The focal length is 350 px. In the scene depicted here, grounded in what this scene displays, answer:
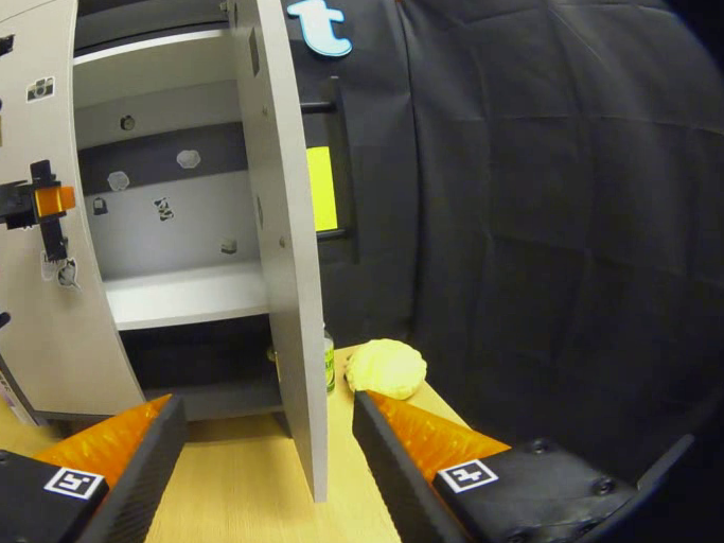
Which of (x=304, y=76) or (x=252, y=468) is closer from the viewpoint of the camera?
(x=252, y=468)

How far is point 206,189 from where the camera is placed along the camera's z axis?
0.62m

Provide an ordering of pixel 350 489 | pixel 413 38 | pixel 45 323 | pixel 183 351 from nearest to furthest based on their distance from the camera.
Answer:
pixel 45 323
pixel 350 489
pixel 183 351
pixel 413 38

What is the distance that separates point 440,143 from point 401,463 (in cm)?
103.6

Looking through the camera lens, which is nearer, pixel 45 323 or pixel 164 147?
pixel 45 323

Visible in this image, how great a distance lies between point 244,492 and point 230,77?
2.815 ft

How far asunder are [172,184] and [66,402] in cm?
53.4

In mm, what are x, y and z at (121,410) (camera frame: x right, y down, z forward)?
(-386, 289, 428)

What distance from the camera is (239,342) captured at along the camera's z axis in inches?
27.26

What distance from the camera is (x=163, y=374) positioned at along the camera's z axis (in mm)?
550

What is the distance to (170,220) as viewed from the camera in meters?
0.61

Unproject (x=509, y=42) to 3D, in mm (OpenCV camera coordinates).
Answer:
(477, -670, 671)

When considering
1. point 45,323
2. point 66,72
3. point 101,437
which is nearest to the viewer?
point 101,437

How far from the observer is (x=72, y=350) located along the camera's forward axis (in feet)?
1.19

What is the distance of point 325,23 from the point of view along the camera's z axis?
72.4 cm

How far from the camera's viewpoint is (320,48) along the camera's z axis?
739mm

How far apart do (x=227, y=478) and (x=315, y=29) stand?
3.937ft

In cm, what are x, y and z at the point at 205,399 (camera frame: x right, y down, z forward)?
(-25.3, 25.8, 50.3)

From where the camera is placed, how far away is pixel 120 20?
35.3 centimetres

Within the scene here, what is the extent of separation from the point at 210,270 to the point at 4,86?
1.766 feet

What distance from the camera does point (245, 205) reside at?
2.169 feet

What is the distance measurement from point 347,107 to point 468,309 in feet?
2.51

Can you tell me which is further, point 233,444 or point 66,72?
point 233,444
